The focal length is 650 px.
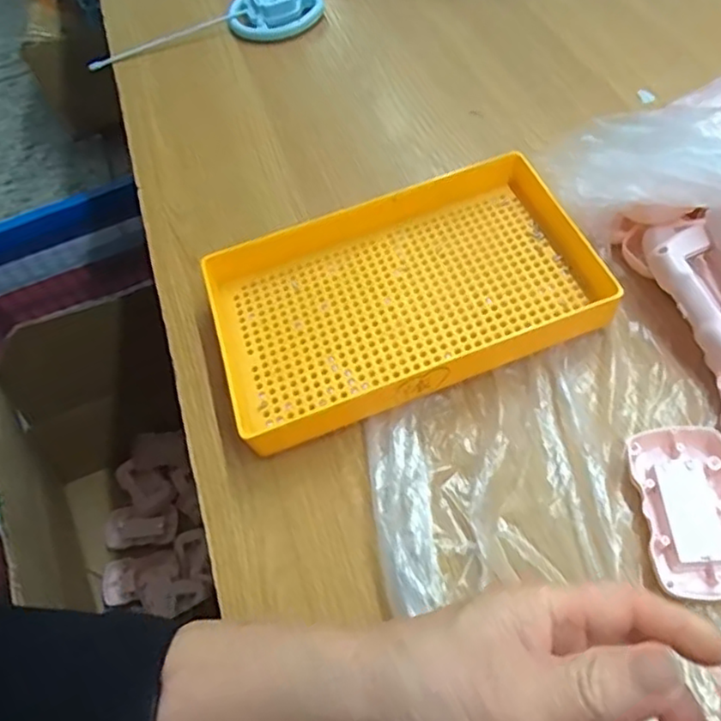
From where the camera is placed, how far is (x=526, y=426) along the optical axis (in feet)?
1.249

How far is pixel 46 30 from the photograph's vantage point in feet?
5.745

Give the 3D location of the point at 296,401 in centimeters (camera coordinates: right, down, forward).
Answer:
(-4.0, 2.5, 41.6)

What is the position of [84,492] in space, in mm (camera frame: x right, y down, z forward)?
(-401, 189, 997)

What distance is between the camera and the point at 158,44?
667mm

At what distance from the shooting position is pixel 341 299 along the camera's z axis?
44.9 centimetres

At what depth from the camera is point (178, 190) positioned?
1.842 feet

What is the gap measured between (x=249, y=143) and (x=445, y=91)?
0.613ft

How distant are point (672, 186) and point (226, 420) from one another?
314 millimetres

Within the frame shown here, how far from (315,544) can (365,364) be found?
11.3cm

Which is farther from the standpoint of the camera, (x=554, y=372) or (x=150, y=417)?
(x=150, y=417)

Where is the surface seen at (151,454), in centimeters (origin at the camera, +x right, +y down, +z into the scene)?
(-29.9, 13.2, 96.9)

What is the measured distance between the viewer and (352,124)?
0.576 metres

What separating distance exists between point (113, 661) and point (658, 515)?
0.272 meters

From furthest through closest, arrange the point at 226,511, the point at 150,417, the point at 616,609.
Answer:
the point at 150,417 → the point at 226,511 → the point at 616,609

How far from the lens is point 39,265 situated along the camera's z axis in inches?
45.63

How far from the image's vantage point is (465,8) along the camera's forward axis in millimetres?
632

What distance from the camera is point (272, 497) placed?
1.312ft

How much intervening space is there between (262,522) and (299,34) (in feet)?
1.703

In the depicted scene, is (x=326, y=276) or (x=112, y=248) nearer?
(x=326, y=276)

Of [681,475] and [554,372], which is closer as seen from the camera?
[681,475]

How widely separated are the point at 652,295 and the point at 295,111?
1.215 feet

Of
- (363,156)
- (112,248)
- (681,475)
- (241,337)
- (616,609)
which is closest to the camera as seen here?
(616,609)
